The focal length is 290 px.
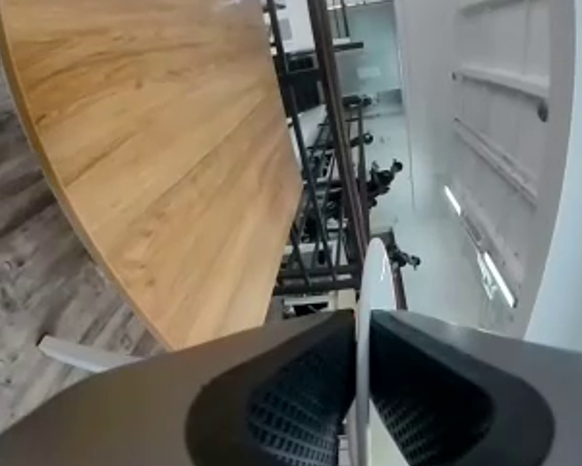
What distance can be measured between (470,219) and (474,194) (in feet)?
2.305

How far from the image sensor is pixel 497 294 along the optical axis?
3750 millimetres

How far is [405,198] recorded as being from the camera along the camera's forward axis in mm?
6360

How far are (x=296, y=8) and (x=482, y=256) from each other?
534.4 centimetres

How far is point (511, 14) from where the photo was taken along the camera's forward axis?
266.6cm

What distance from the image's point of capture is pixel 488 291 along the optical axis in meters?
4.054

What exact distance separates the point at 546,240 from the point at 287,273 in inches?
66.94

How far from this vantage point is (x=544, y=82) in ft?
7.878

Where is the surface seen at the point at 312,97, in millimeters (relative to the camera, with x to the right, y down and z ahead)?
(341, -2646, 5324)

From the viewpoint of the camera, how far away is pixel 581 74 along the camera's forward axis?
0.769 m

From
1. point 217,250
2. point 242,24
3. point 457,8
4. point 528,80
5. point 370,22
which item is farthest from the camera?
point 370,22

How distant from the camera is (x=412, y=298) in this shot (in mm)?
4904

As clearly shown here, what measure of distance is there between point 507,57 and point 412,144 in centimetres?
285.8

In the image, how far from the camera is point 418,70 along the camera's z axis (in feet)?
15.824

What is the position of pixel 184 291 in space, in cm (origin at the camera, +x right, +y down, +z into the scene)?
(-18.1, 10.1, 51.3)

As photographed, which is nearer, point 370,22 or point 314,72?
point 314,72

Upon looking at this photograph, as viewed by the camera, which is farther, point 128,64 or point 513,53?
point 513,53

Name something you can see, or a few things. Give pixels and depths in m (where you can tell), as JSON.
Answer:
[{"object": "plate", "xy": [362, 321]}, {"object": "table", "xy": [138, 101], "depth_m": 0.411}]
